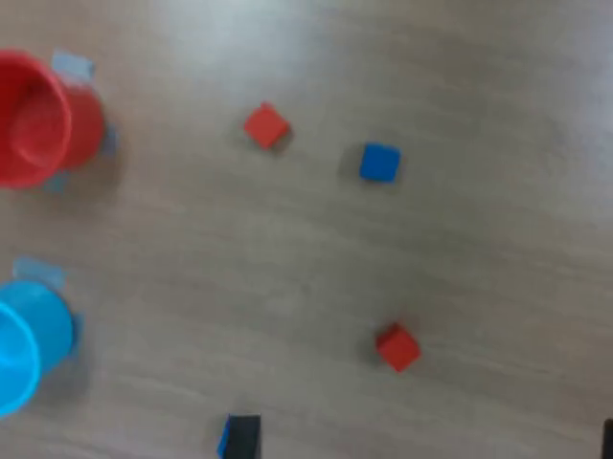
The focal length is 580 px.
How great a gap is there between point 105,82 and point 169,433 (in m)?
0.303

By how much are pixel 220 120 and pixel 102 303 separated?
0.187 meters

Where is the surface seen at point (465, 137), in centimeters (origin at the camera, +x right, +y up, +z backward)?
(12.4, 7.3, -45.6)

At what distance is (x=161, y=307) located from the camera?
0.498 meters

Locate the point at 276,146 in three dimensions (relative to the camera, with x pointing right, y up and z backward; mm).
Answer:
(-23, 68, -467)

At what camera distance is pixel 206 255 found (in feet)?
1.599

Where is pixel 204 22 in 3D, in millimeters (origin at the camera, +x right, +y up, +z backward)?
(-78, 162, -455)

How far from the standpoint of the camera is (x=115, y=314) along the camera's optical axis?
19.76 inches

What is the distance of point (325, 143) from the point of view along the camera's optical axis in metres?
0.464

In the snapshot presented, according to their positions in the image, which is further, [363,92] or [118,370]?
[118,370]

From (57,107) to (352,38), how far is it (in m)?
0.238

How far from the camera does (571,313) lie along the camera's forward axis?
18.65 inches

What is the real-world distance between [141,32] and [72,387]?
0.307 m

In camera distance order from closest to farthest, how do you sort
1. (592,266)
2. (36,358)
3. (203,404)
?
1. (36,358)
2. (592,266)
3. (203,404)

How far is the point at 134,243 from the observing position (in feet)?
1.607

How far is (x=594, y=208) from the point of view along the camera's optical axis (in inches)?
18.05

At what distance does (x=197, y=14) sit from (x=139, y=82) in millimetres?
70

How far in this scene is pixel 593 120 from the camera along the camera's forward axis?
1.468 ft

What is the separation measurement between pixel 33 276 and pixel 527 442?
439mm

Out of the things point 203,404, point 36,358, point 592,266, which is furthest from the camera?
point 203,404

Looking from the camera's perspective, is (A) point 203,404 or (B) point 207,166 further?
(A) point 203,404

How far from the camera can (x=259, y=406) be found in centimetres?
50.7

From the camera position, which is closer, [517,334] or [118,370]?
[517,334]
